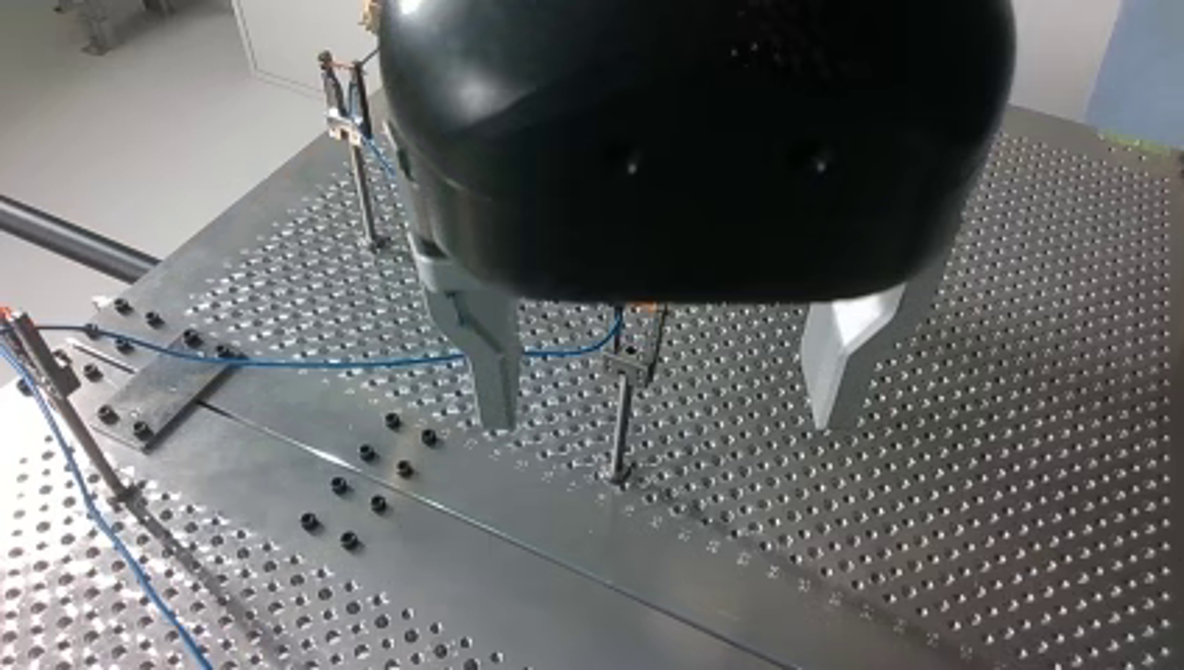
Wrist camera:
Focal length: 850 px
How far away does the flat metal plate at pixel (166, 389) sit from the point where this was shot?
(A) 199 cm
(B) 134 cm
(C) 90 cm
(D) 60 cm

D

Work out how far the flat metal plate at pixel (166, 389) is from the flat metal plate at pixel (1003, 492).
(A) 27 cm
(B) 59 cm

B

